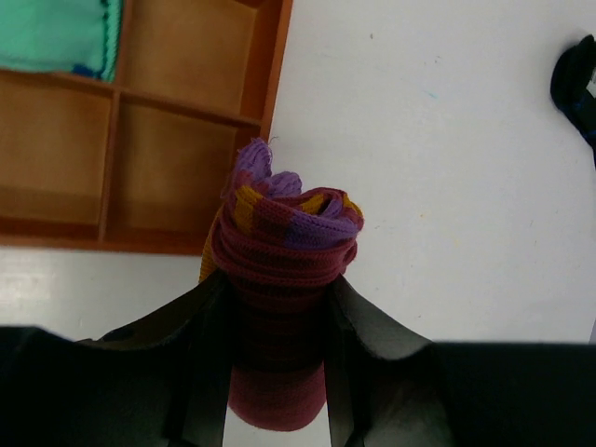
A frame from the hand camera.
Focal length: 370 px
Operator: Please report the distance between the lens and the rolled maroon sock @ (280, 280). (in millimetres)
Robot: ~111 millimetres
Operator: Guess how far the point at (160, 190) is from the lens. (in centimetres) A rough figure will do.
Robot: ~25 centimetres
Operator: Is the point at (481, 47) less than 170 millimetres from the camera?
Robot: No
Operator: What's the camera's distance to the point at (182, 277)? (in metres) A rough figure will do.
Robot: ~0.28 metres
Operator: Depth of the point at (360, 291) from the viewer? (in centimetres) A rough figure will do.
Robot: ~37 centimetres
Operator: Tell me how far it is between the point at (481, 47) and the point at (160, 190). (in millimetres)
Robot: ~352 millimetres
